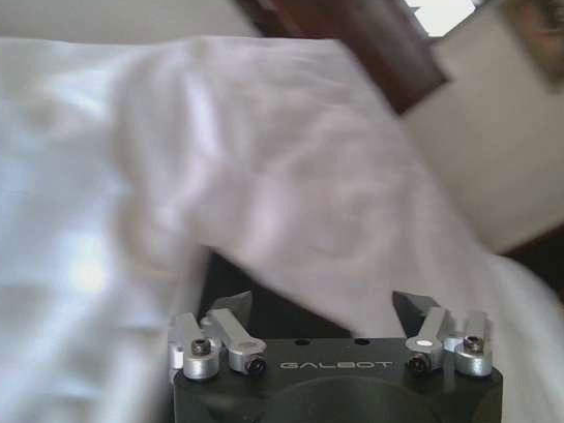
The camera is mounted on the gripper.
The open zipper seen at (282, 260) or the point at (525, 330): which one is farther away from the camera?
This image doesn't seem to have an open zipper in it.
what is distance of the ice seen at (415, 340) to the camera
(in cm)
I can't spot any ice.
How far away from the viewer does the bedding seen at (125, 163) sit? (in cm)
31.8 centimeters
